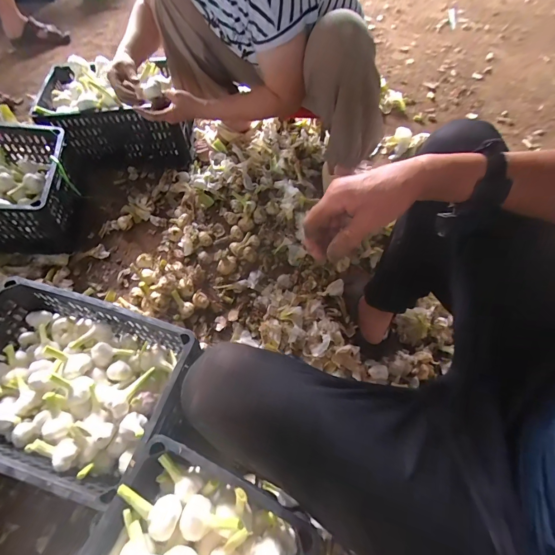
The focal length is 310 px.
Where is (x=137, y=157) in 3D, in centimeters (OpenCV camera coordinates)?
(-48.3, -41.3, 108.3)

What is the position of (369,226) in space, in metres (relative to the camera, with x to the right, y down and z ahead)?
(0.098, -0.054, 0.332)

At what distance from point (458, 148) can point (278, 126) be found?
76.7 centimetres

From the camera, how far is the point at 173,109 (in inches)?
29.65

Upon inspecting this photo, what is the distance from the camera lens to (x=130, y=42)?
776 mm

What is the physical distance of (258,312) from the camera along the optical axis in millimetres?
858

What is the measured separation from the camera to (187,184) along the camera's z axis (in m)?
1.061

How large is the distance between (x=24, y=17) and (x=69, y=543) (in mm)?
2028

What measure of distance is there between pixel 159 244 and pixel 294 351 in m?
0.532

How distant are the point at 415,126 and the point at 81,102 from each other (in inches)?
48.62

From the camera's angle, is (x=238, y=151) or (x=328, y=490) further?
(x=238, y=151)

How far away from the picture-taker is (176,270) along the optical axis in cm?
88.5

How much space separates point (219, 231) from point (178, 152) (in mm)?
339

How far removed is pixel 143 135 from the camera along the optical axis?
1015mm

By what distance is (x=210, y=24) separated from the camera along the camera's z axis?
2.442 feet

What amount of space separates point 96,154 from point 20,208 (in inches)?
14.37

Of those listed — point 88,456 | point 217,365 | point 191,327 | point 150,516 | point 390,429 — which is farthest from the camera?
point 191,327

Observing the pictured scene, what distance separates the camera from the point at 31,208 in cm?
77.1

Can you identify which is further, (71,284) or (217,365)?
(71,284)

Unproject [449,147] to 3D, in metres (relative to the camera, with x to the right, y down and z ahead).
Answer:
(0.268, -0.203, 0.491)

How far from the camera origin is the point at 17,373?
0.639 m

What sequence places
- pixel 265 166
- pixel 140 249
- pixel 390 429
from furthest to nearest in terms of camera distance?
1. pixel 265 166
2. pixel 140 249
3. pixel 390 429
